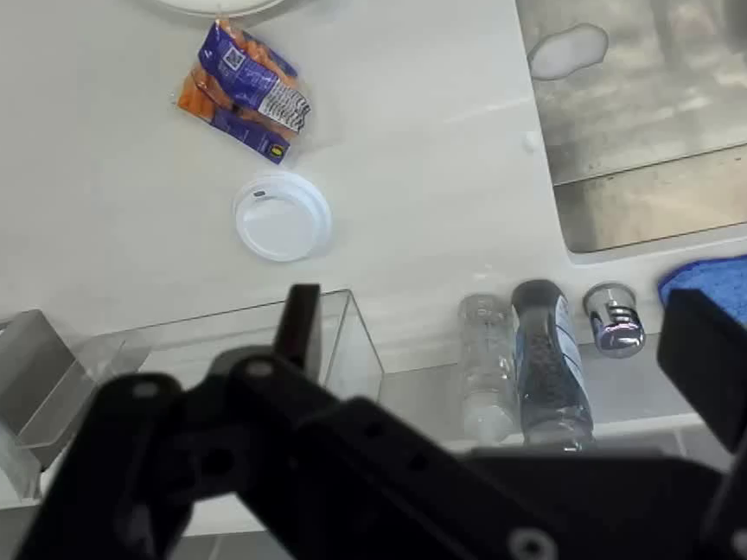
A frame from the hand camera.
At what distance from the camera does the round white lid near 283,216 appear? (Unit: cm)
About 56.3cm.
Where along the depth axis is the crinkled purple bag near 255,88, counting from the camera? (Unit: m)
It's about 0.474m away.
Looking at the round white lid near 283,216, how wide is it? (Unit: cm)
Something like 8.8cm.
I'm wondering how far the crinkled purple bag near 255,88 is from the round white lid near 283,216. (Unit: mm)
127mm
